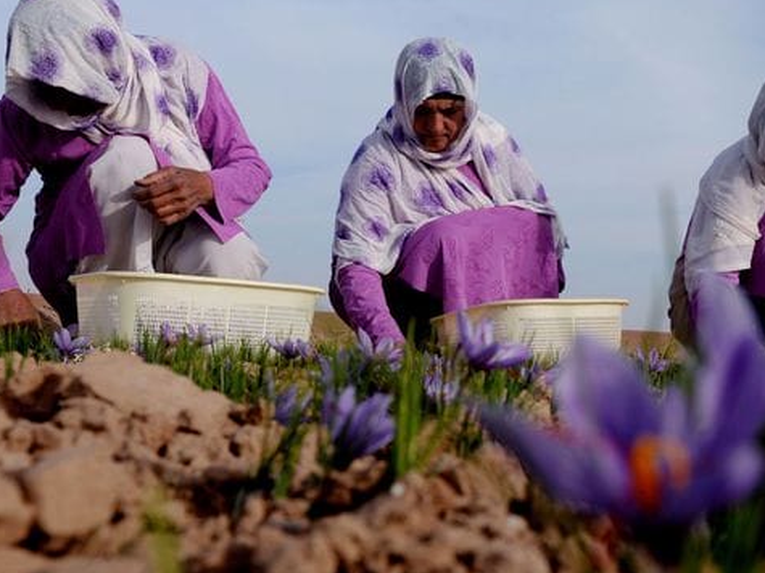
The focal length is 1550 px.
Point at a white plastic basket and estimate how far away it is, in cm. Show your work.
Pixel: (190, 306)
Endpoints: (78, 303), (313, 313)
Size in the image = sqrt((313 - 78)^2 + (313 - 303)^2) = 235 px
Actual size ≈ 47.2 cm
Depth = focal length * actual size / size in the image = 1550 * 47.2 / 235 = 311.3 cm
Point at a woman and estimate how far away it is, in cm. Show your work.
Pixel: (102, 161)
Endpoints: (8, 325), (166, 42)
Size in the image = sqrt((166 - 8)^2 + (325 - 42)^2) = 324 px
Actual size ≈ 76.0 cm
Depth = focal length * actual size / size in the image = 1550 * 76.0 / 324 = 363.6 cm
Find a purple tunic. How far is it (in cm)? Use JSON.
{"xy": [73, 195], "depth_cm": 361.4}
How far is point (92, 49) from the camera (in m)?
3.533
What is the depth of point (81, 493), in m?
1.585
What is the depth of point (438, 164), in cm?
395.7
